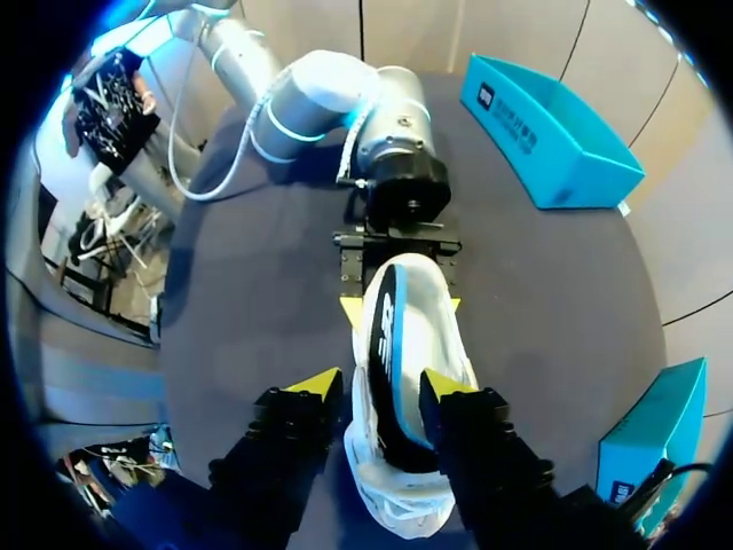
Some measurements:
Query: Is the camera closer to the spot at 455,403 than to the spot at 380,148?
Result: Yes.
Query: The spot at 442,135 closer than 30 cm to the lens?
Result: No.
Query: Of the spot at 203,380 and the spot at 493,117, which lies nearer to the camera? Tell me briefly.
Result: The closer one is the spot at 203,380.
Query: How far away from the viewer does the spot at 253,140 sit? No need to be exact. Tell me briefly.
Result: The depth is 27 cm.
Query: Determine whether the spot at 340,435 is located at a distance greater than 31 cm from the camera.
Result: No.
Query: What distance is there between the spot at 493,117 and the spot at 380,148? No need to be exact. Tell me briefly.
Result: Estimated: 32 cm.
